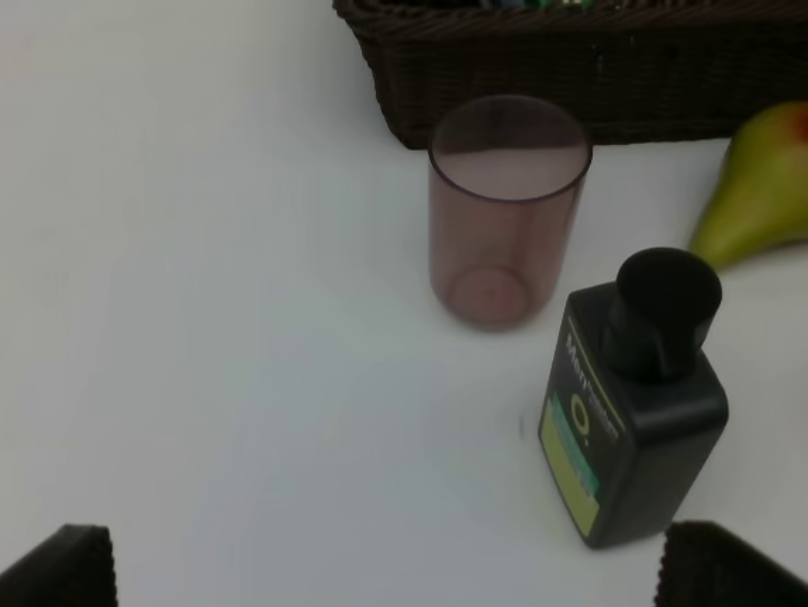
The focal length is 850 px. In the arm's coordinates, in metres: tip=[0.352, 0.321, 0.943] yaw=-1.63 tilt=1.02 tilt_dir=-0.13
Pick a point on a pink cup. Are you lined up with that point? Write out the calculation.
Pink cup: at (506, 211)
Where the gripper would land if it went straight down: below the image
Error right in the image ≈ 0.067 m
Error up in the image ≈ 0.189 m
Image right, in the arm's axes = (cos(yaw), sin(yaw)) = (cos(-1.63), sin(-1.63)) = (-0.059, -0.998)
Image up, in the arm's axes = (-sin(yaw), cos(yaw)) = (0.998, -0.059)
Move = error right × image right + error up × image up = 0.067 × (-0.059, -0.998) + 0.189 × (0.998, -0.059) = (0.185, -0.078) m
Goal = tip + move = (0.352, 0.321) + (0.185, -0.078) = (0.537, 0.243) m
Length of the move = √(0.185² + (-0.078)²) = 0.201 m
Lined up (within 0.02 m)? 0.201 ≥ 0.02, so no
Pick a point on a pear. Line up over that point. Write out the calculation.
Pear: at (759, 190)
Where the gripper would land if it went straight down: below the image
Error right in the image ≈ 0.198 m
Error up in the image ≈ 0.238 m
Image right, in the arm's axes = (cos(yaw), sin(yaw)) = (cos(-1.63), sin(-1.63)) = (-0.059, -0.998)
Image up, in the arm's axes = (-sin(yaw), cos(yaw)) = (0.998, -0.059)
Move = error right × image right + error up × image up = 0.198 × (-0.059, -0.998) + 0.238 × (0.998, -0.059) = (0.226, -0.212) m
Goal = tip + move = (0.352, 0.321) + (0.226, -0.212) = (0.578, 0.109) m
Length of the move = √(0.226² + (-0.212)²) = 0.310 m
Lined up already (within 0.02 m)? 0.310 ≥ 0.02, so no
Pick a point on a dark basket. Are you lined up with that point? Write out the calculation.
Dark basket: at (583, 72)
Where the gripper would land if it went straight down: below the image
Error right in the image ≈ 0.124 m
Error up in the image ≈ 0.308 m
Image right, in the arm's axes = (cos(yaw), sin(yaw)) = (cos(-1.63), sin(-1.63)) = (-0.059, -0.998)
Image up, in the arm's axes = (-sin(yaw), cos(yaw)) = (0.998, -0.059)
Move = error right × image right + error up × image up = 0.124 × (-0.059, -0.998) + 0.308 × (0.998, -0.059) = (0.300, -0.142) m
Goal = tip + move = (0.352, 0.321) + (0.300, -0.142) = (0.652, 0.179) m
Length of the move = √(0.300² + (-0.142)²) = 0.332 m
Lined up (within 0.02 m)? 0.332 ≥ 0.02, so no
